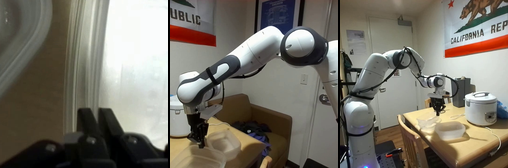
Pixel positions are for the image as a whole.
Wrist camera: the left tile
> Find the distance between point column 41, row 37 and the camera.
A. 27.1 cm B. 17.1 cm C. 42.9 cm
A.
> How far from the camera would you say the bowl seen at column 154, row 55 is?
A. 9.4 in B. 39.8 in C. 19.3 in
A.
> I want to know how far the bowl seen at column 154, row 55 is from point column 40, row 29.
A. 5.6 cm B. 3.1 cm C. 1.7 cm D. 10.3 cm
D.
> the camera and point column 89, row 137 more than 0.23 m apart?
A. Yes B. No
B.
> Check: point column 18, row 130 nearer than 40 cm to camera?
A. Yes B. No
A.
